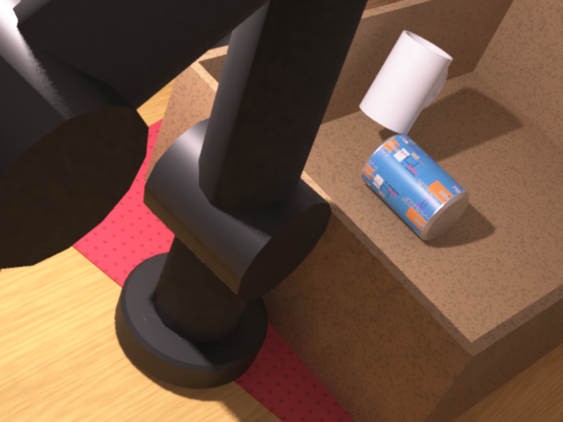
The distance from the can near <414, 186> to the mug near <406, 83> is 11.8 centimeters.
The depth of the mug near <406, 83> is 112.8 centimeters.
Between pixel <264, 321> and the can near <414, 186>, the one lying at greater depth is the can near <414, 186>.
